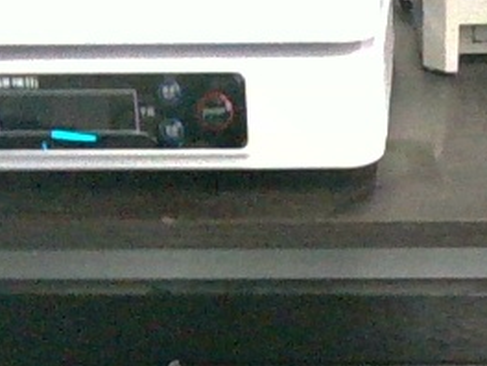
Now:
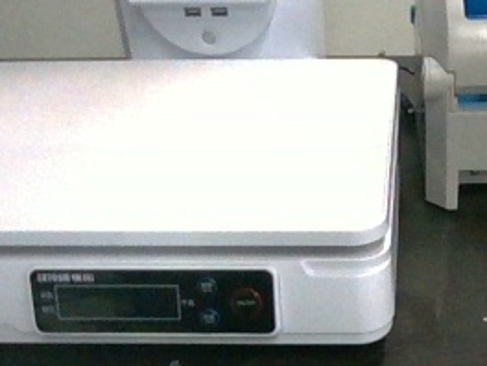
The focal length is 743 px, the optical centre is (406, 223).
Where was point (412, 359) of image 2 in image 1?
[407, 191]
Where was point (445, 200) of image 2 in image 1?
[444, 61]
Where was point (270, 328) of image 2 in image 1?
[242, 141]
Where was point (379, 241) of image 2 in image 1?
[367, 41]
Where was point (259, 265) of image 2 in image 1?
[228, 66]
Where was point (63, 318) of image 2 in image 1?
[3, 133]
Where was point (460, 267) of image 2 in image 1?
[461, 120]
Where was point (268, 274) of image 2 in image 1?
[239, 77]
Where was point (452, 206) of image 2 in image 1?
[452, 67]
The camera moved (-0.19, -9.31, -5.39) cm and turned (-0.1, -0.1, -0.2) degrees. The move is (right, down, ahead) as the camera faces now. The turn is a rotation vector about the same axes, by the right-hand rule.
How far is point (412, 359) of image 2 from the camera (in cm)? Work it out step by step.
Match in image 1: (407, 191)
Lens distortion: small
Corrected for the turn = (407, 191) rotated by (0.1, 0.1, 0.2) degrees = (408, 190)
Disparity in y = 190 - 359 = -169 px
Pixels from centre = 190 - 223 = -33 px
Depth = (focal length · move down - pixels from centre · move ahead) / disparity = (743 · (-9.31) - (-33) · (-5.39)) / (-169) = (-6917.33 - 177.87) / (-169) = -7095.2 / (-169) = 42.0 cm
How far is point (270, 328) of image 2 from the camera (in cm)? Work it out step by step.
Match in image 1: (242, 141)
Lens distortion: small
Corrected for the turn = (242, 141) rotated by (0.1, 0.1, 0.2) degrees = (244, 139)
Disparity in y = 139 - 328 = -189 px
Pixels from centre = 139 - 223 = -84 px
Depth = (focal length · move down - pixels from centre · move ahead) / disparity = (743 · (-9.31) - (-84) · (-5.39)) / (-189) = (-6917.33 - 452.76) / (-189) = -7370.09 / (-189) = 39.0 cm
